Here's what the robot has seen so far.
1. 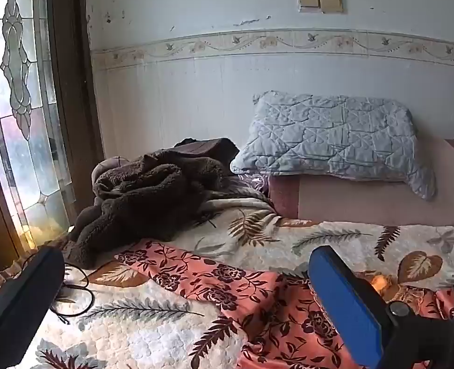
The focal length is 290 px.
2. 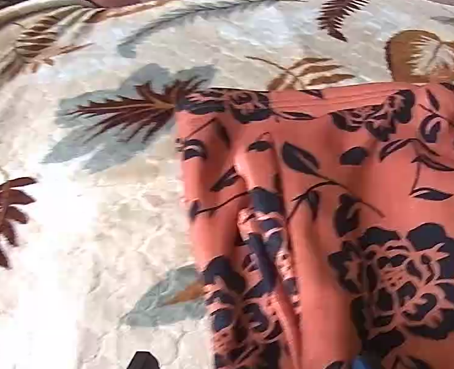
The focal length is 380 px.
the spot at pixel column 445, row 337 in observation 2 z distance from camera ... 12 cm
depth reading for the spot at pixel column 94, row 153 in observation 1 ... 130 cm
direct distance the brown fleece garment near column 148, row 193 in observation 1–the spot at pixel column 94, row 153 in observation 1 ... 73 cm
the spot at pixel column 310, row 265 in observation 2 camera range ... 14 cm
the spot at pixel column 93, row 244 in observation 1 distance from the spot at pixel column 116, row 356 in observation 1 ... 31 cm
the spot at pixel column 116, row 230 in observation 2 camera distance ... 23 cm
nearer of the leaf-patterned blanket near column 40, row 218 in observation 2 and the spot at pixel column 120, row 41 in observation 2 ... the leaf-patterned blanket near column 40, row 218 in observation 2
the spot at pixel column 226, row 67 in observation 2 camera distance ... 35 cm
